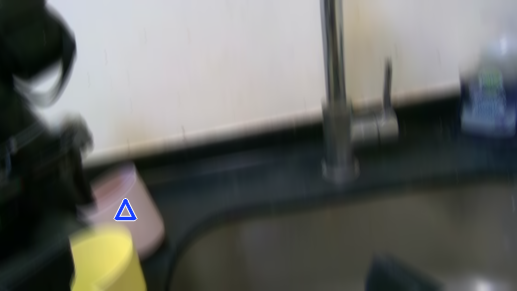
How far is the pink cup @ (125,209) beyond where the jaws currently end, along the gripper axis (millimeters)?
177
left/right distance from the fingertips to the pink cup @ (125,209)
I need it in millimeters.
101 to the left
